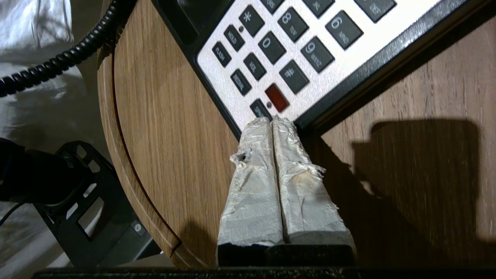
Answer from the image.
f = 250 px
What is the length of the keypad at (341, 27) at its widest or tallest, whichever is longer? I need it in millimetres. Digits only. 15
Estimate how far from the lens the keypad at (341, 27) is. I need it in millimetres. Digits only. 109
